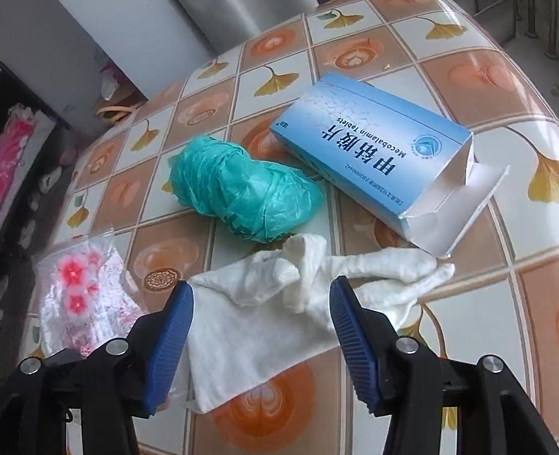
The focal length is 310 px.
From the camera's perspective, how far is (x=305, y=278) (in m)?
0.17

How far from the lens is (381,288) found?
15.9 centimetres

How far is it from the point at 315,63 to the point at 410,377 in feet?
1.05

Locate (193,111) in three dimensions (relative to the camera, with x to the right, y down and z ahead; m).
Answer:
(-0.105, -0.143, 0.357)

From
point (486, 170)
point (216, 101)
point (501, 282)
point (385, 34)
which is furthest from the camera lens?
point (216, 101)

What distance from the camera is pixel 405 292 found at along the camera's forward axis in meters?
0.15

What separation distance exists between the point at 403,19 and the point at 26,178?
222.6 centimetres

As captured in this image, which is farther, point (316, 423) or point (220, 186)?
point (220, 186)

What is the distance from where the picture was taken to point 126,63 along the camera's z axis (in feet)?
2.48

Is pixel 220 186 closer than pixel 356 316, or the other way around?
pixel 356 316

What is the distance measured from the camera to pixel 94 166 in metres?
0.42

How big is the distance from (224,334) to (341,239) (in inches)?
3.76

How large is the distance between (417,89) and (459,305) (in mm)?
176

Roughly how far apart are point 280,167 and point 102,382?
0.524 feet

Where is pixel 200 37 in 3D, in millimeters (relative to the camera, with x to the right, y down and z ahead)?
(-204, -506, 704)

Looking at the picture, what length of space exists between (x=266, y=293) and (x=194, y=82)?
0.35 m

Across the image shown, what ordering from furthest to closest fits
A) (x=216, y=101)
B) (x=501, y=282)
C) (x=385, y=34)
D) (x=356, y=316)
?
1. (x=216, y=101)
2. (x=385, y=34)
3. (x=501, y=282)
4. (x=356, y=316)

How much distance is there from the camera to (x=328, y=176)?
0.665 ft

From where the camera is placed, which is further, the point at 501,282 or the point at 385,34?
the point at 385,34

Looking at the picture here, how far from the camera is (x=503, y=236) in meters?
0.14

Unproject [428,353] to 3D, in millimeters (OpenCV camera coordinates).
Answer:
(41, 34, 73)

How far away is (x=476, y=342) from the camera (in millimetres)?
128

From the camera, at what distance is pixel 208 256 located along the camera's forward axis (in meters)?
0.23
